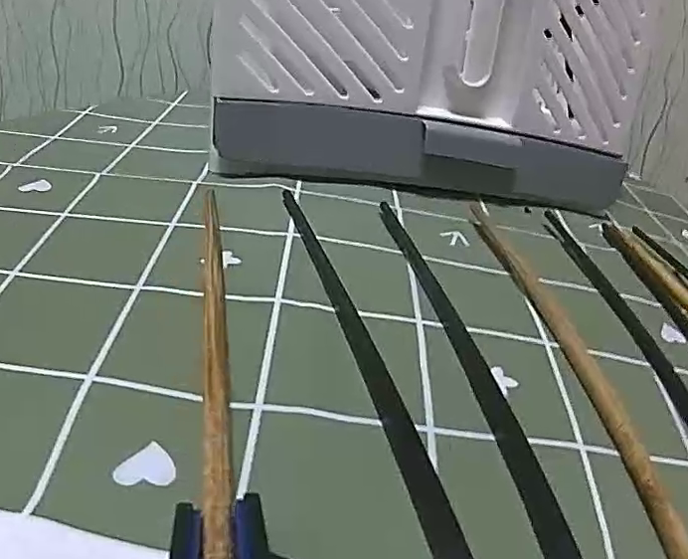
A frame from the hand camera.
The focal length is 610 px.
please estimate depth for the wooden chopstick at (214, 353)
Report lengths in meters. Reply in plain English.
Depth: 0.174 m.
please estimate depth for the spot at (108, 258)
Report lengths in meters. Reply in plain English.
Depth: 0.216 m.
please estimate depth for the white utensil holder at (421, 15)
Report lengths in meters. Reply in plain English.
Depth: 0.278 m.
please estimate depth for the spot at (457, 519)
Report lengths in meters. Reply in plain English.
Depth: 0.140 m.
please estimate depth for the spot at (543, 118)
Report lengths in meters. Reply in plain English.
Depth: 0.316 m.
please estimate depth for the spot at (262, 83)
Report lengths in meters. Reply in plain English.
Depth: 0.284 m.
